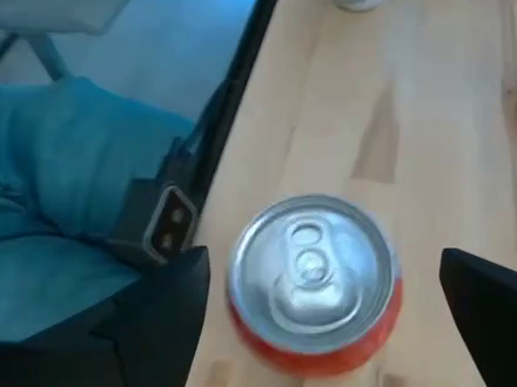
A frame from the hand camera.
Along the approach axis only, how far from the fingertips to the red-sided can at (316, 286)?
Estimated 1.1 centimetres.
